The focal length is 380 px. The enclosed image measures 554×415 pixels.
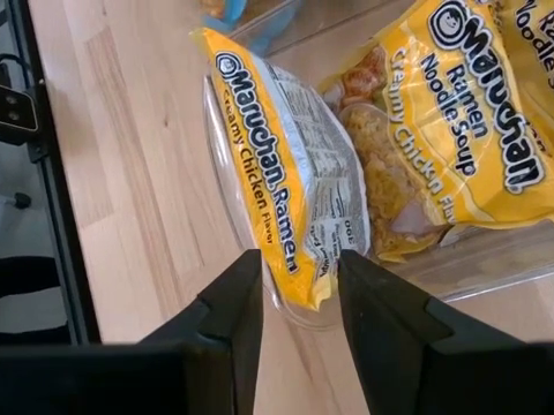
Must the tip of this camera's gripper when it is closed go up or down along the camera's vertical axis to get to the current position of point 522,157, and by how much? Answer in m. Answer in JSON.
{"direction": "up", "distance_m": 0.039}

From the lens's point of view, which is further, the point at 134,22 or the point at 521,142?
the point at 134,22

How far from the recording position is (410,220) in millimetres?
209

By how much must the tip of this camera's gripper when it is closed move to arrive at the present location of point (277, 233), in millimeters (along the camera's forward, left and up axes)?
(55, 8, 7)

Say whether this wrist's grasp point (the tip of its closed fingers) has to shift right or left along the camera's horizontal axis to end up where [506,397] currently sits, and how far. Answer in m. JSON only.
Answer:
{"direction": "right", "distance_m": 0.019}

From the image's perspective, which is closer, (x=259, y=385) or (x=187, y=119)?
(x=259, y=385)

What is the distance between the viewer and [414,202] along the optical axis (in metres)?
0.206

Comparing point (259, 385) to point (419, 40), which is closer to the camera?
point (419, 40)

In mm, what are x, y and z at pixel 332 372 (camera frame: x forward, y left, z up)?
(260, -38, -114)

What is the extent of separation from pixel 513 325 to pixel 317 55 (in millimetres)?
226

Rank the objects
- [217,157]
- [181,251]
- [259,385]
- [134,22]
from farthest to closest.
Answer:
[134,22]
[181,251]
[259,385]
[217,157]

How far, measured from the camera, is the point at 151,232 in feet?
1.054

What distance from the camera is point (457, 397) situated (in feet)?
0.176

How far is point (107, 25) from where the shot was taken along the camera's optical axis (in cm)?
36.5

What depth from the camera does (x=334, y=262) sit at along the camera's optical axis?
17.6cm

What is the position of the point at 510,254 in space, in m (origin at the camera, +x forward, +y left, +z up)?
(0.233, -0.143, -0.029)

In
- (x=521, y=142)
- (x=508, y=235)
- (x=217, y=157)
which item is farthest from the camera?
(x=508, y=235)

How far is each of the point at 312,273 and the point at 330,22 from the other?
214 mm

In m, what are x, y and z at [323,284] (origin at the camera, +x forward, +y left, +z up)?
(0.162, -0.020, -0.033)

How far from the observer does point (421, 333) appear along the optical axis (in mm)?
64

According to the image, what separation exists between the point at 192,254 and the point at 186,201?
4.4cm

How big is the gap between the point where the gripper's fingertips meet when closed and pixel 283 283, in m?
0.052

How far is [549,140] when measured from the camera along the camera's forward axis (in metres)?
0.174

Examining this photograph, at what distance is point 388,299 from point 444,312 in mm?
11

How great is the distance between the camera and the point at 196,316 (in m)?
0.067

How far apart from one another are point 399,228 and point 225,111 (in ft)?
0.381

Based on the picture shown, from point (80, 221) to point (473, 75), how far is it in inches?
13.21
